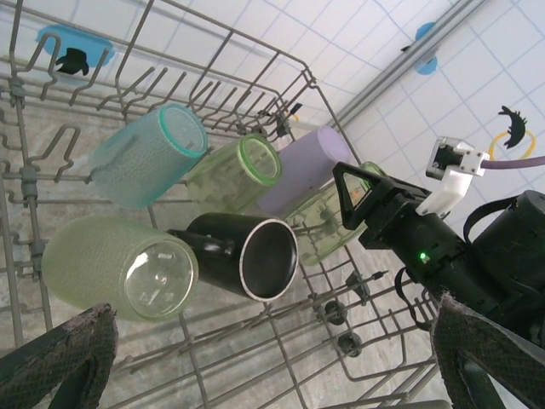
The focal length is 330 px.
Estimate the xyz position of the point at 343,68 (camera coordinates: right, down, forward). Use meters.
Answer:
(0.157, -0.299, 0.723)

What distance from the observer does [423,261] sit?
306mm

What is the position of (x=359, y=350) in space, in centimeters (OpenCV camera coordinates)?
(12.6, 20.6, 47.4)

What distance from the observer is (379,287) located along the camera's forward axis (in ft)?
2.081

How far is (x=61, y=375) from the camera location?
72 mm

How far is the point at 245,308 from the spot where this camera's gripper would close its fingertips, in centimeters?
33.9

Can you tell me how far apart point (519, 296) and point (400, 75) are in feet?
2.149

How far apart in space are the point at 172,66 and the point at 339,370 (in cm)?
52.0

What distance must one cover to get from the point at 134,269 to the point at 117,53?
15.45 inches

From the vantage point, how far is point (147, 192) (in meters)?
0.321

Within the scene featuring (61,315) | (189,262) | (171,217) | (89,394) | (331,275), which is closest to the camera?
(89,394)

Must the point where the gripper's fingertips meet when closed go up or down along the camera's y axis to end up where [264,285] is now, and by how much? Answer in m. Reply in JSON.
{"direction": "down", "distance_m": 0.042}

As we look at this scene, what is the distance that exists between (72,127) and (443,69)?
73.3 centimetres

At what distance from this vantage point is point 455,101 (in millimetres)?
719

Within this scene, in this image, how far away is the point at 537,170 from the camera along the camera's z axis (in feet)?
2.067

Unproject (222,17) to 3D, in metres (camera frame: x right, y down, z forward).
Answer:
(-0.072, -0.279, 0.491)

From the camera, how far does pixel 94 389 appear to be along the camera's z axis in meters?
0.084

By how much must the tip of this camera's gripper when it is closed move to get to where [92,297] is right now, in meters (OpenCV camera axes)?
(-0.120, 0.028, 0.124)

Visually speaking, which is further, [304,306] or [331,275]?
[331,275]

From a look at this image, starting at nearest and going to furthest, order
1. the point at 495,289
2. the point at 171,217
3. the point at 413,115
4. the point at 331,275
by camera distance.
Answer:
1. the point at 495,289
2. the point at 171,217
3. the point at 331,275
4. the point at 413,115

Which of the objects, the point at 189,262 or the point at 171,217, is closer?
the point at 189,262

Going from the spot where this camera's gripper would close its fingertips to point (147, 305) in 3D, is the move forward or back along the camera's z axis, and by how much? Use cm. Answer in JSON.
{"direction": "forward", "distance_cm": 11.4}

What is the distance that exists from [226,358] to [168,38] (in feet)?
1.443

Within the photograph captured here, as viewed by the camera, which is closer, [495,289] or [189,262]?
[189,262]

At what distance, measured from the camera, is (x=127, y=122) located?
1.483 feet

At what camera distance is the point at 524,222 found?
0.237 meters

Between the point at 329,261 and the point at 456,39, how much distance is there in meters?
0.557
